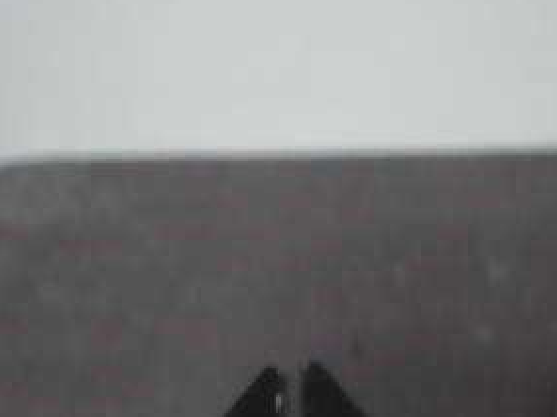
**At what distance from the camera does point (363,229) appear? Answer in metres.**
Roughly 0.682 m from the viewpoint.

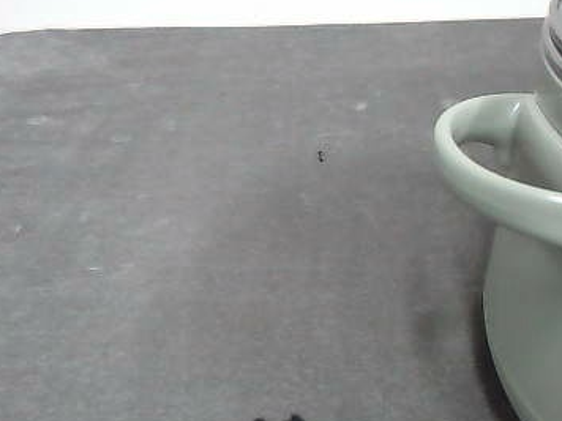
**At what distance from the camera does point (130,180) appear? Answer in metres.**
Roughly 0.463 m from the viewpoint.

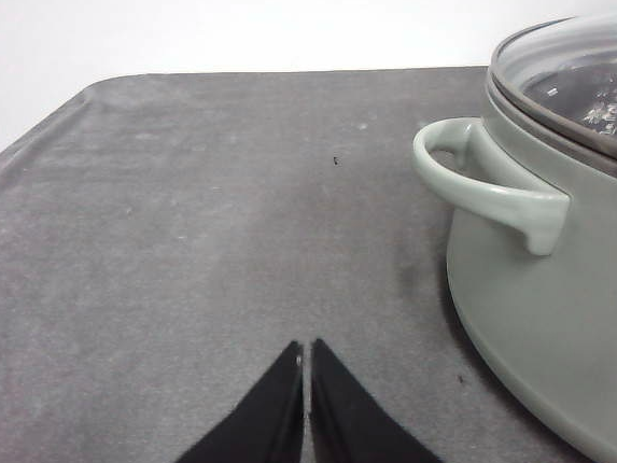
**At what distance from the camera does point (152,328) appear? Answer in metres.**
Roughly 0.299 m from the viewpoint.

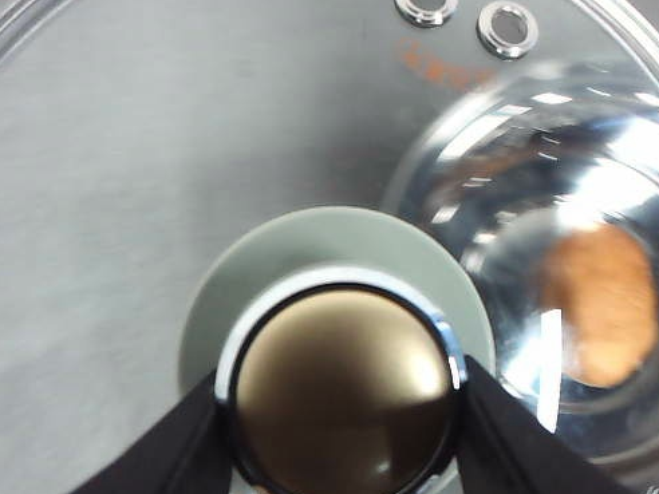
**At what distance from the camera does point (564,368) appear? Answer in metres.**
Roughly 0.359 m from the viewpoint.

